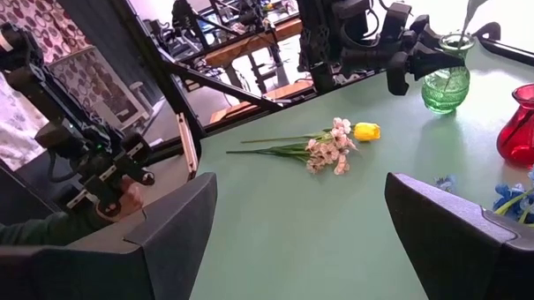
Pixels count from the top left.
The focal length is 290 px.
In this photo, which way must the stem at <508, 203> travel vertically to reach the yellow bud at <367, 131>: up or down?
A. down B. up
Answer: B.
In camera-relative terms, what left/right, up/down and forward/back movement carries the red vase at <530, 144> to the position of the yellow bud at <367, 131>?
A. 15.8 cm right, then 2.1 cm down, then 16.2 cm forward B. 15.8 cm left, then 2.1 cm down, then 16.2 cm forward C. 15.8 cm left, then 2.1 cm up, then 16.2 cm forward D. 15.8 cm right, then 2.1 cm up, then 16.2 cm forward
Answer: C.
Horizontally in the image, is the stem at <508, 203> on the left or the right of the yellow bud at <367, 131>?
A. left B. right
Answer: B.
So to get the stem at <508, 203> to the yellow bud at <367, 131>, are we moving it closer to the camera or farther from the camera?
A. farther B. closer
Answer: A.
